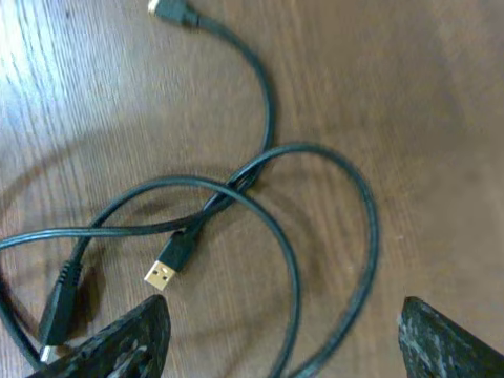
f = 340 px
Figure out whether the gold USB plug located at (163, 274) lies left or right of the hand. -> left
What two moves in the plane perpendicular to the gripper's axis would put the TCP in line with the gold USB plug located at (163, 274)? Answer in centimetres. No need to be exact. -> 7 to the left, then 5 down
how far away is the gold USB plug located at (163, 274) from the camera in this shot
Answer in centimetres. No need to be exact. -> 19
